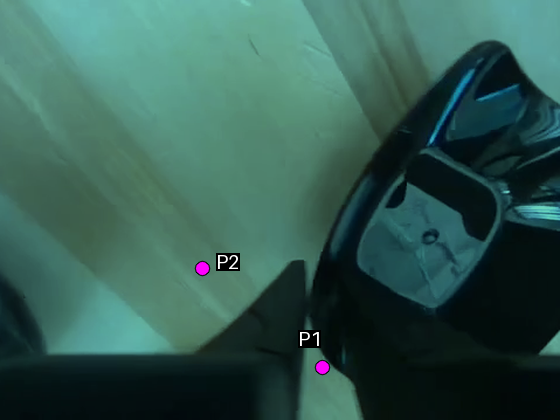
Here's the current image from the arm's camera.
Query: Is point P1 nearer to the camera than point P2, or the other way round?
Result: point P2
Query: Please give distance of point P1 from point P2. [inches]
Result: 2.3 inches
